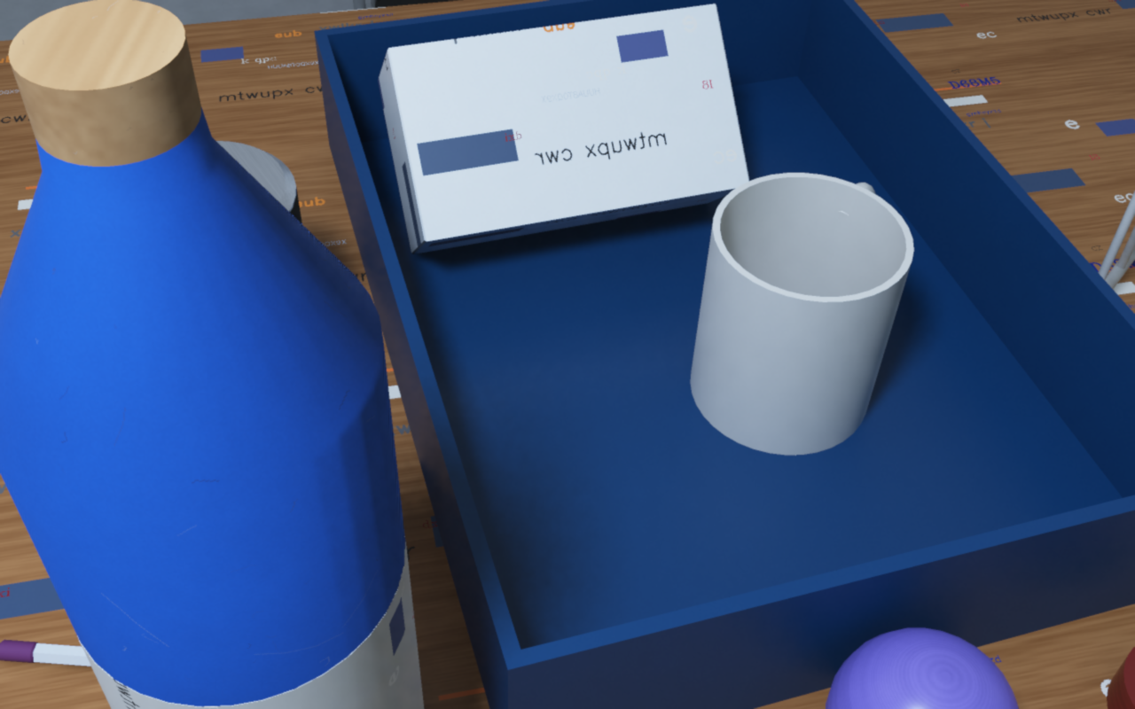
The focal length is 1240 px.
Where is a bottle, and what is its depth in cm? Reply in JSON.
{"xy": [193, 399], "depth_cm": 23.9}
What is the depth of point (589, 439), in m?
0.562
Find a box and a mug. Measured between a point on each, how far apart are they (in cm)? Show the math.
Box: at (560, 126), depth ≈ 60.3 cm
Mug: at (790, 342), depth ≈ 50.9 cm
Offset across the image ≈ 14.3 cm
Depth offset = 60.3 - 50.9 = 9.4 cm
Total distance = √(offset across the image² + depth offset²) = √(14.3² + 9.4²) = 17.1 cm
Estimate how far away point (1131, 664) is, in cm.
47.0
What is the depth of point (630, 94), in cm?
61.1
